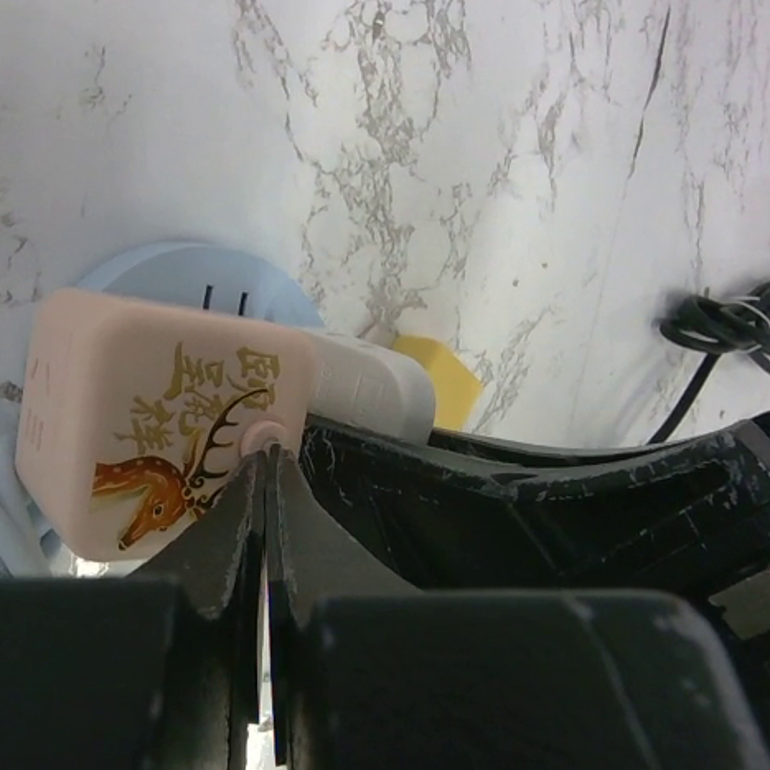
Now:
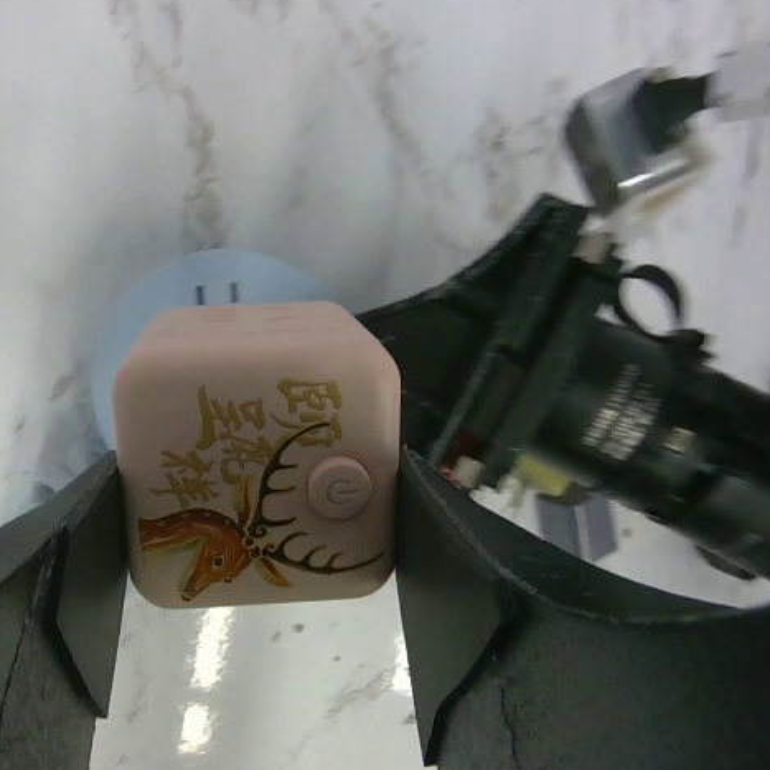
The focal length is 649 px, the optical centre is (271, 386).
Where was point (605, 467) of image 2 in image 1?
moved
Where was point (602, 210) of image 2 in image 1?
moved
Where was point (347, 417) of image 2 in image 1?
moved
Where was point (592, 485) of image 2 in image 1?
moved
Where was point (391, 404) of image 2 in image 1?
moved
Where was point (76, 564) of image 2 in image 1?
on the gripper
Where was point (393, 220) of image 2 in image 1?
[237, 126]
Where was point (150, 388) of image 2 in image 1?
moved
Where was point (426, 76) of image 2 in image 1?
out of view
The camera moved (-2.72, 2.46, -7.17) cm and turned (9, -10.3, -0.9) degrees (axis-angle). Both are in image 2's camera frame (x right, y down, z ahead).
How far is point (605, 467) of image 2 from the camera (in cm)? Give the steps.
Same point in image 1: it moved, so can't triangulate
Depth ~ 21.4 cm
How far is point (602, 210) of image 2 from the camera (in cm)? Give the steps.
Same point in image 1: it moved, so can't triangulate
Depth ~ 23.4 cm
